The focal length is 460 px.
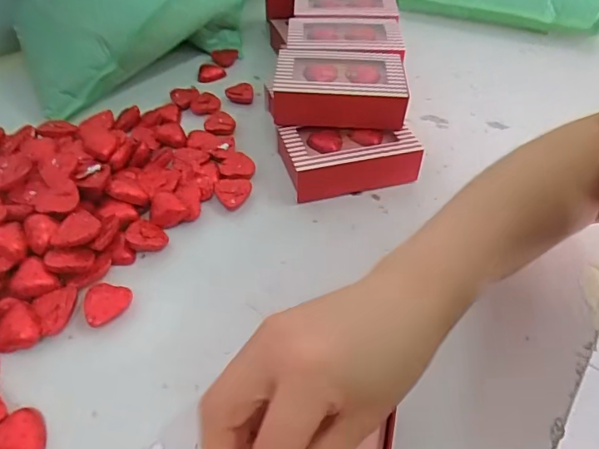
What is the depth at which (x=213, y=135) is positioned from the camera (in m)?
0.459

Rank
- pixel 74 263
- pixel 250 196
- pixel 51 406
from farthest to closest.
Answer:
pixel 250 196
pixel 74 263
pixel 51 406

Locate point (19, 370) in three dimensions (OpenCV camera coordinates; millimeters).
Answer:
(-181, 94, 296)

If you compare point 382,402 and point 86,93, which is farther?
point 86,93

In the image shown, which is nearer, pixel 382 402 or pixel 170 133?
pixel 382 402

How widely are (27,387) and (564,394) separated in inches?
13.25

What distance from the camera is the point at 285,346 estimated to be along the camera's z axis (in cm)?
19.8

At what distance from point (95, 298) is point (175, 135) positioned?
19.8 centimetres

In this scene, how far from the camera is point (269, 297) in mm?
338

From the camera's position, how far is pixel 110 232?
13.67 inches

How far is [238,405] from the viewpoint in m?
0.197

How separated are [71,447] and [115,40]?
0.400 meters

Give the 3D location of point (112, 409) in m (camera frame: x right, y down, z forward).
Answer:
(-0.115, 0.114, 0.284)

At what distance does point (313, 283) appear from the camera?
0.347m

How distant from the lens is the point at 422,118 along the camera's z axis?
0.498 m

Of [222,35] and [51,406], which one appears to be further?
[222,35]

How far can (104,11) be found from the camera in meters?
0.489

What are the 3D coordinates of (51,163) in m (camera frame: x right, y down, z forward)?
(-0.199, -0.049, 0.371)

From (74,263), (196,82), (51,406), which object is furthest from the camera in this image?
(196,82)

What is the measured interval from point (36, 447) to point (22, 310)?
9.4 centimetres

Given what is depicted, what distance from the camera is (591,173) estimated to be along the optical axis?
0.294 m

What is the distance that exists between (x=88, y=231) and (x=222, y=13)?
360mm

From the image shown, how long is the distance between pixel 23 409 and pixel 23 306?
0.071 m
